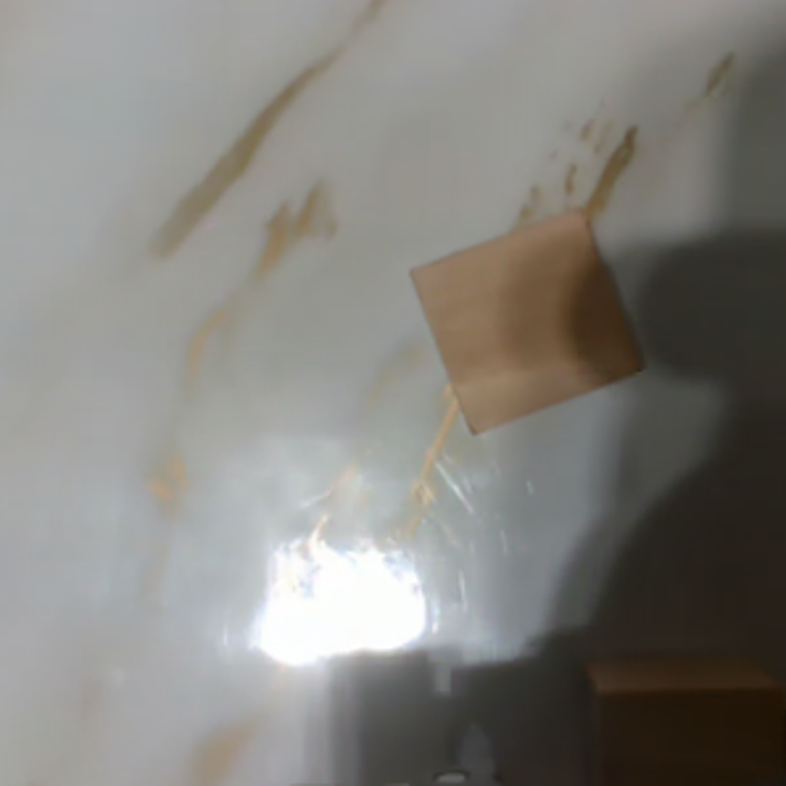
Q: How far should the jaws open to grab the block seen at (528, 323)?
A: 29 mm.
